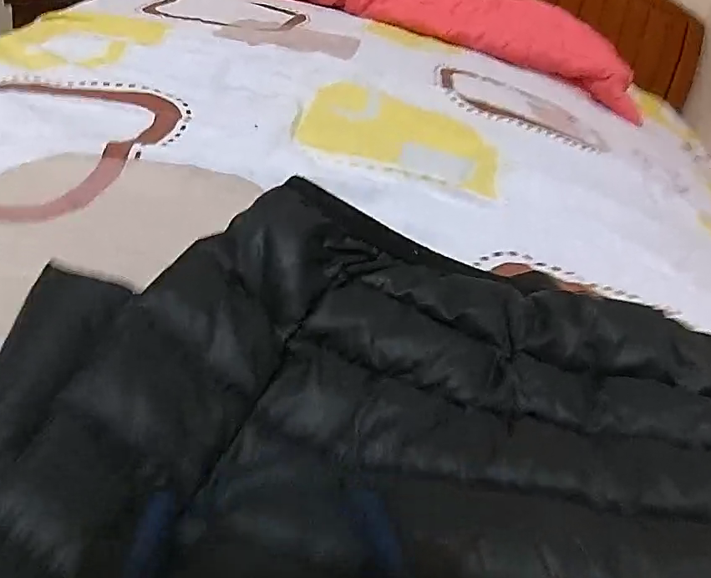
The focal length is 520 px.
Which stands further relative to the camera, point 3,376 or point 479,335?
point 479,335

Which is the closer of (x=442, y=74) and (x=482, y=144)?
(x=482, y=144)

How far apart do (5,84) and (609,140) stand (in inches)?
30.31

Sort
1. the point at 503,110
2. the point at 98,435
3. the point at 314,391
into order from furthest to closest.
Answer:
the point at 503,110
the point at 314,391
the point at 98,435

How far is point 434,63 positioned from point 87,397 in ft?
2.31

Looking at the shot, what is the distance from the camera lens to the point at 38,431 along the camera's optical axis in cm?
11.0

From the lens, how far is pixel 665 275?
404 millimetres

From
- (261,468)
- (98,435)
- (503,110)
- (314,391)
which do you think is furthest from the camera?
(503,110)

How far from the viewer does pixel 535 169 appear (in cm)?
46.8

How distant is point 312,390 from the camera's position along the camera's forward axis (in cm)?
15.4

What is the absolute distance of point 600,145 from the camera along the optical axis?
64.6 cm

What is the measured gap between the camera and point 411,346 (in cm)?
17.1

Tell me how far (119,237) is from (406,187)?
19.6 centimetres

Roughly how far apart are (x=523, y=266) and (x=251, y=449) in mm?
242

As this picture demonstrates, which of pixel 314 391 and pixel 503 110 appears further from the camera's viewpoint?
pixel 503 110

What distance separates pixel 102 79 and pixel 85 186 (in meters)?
0.19

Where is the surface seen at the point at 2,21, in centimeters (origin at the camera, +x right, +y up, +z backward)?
(-115.6, 102.1, -133.1)

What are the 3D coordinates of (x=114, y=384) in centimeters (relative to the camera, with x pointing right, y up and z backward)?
(-6.3, -2.4, -12.4)

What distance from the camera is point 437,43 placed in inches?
32.89

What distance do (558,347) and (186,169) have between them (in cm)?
23.4

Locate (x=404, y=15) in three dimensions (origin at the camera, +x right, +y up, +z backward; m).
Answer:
(0.110, 0.515, -0.874)

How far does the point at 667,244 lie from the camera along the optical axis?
0.46m

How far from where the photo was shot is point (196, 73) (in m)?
0.44
